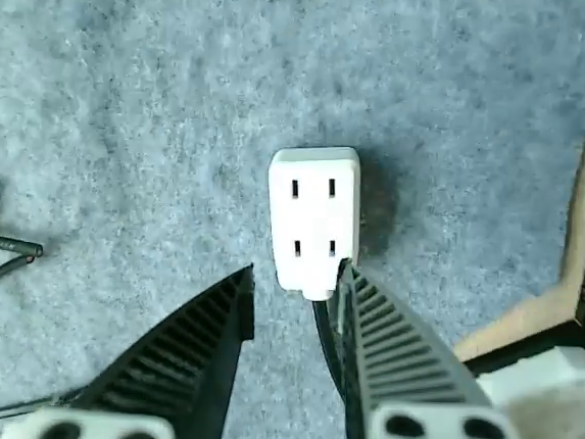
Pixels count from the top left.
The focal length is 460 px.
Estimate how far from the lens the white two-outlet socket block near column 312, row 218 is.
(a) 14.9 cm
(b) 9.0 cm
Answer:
a
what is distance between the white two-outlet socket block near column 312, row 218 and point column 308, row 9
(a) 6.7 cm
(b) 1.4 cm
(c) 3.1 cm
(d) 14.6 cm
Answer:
a
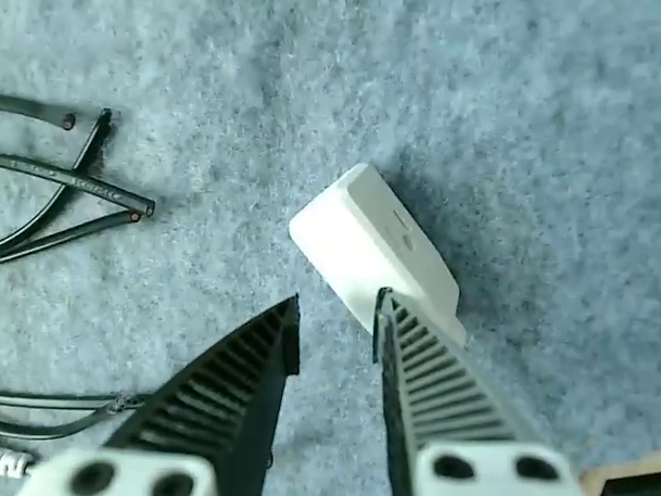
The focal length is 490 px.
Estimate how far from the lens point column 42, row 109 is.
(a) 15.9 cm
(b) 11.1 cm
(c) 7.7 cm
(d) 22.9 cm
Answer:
a
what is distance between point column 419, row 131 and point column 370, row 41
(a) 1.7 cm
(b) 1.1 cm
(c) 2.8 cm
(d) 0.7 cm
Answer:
c
